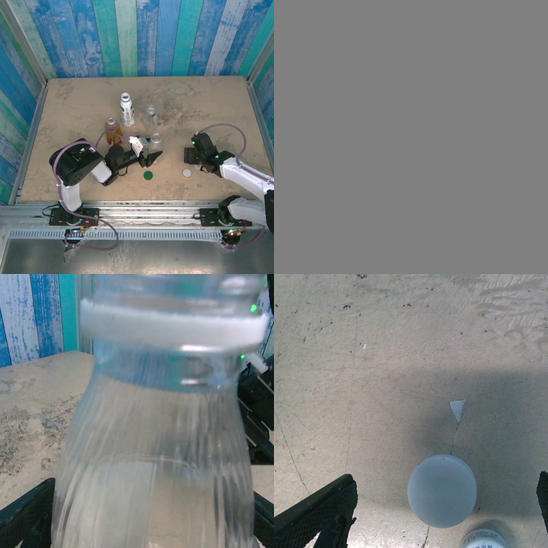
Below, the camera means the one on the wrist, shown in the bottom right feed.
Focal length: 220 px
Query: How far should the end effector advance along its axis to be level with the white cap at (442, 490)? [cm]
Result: 1.6
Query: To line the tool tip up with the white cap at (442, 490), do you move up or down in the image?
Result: down
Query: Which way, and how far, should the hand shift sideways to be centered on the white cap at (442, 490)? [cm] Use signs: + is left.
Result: 0.2
